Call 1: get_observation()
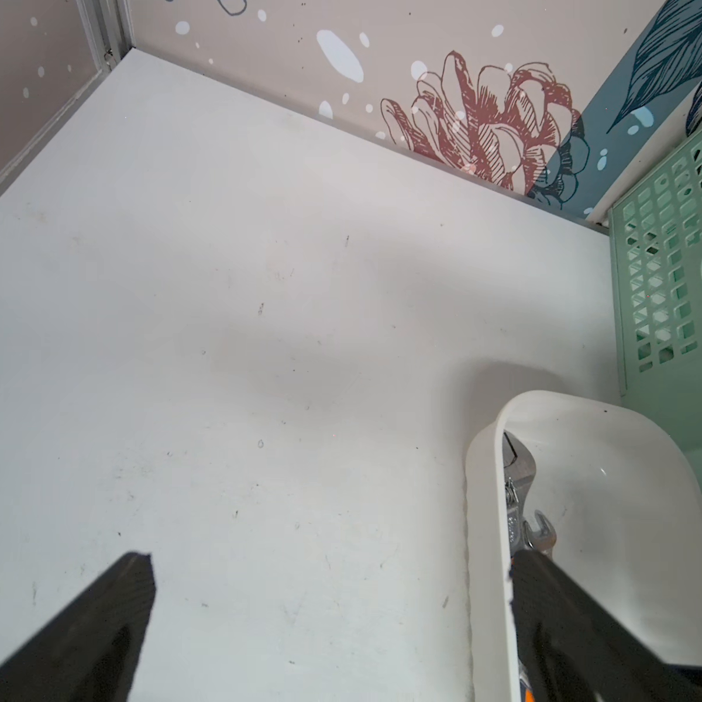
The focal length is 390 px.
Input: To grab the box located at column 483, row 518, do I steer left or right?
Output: right
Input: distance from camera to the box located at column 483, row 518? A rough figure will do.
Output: 274 mm
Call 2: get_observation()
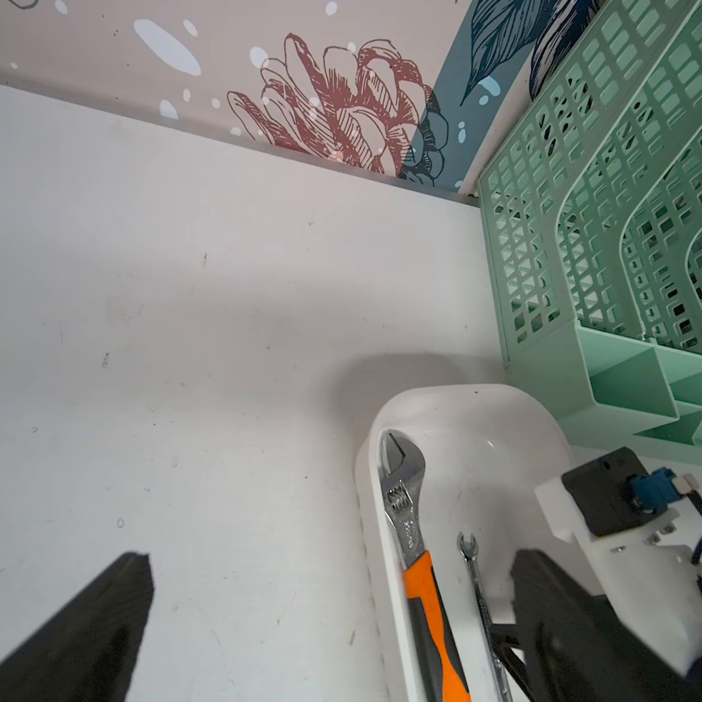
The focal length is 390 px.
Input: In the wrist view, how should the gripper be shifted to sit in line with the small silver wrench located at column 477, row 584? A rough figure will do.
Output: right by 109 mm and down by 201 mm
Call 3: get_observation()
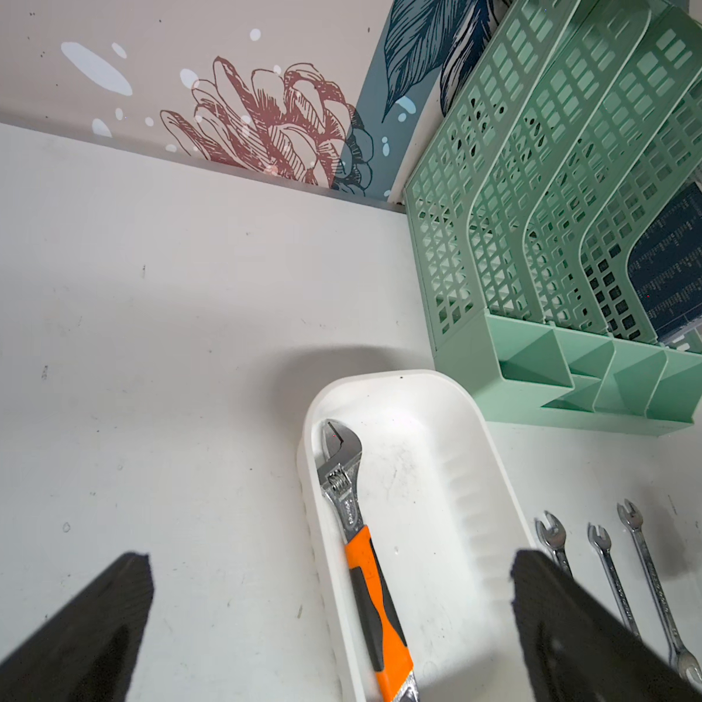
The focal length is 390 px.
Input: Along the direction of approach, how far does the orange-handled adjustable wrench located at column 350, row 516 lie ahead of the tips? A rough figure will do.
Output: 165 mm
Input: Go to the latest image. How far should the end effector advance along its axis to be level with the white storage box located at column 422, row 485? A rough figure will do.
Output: 207 mm
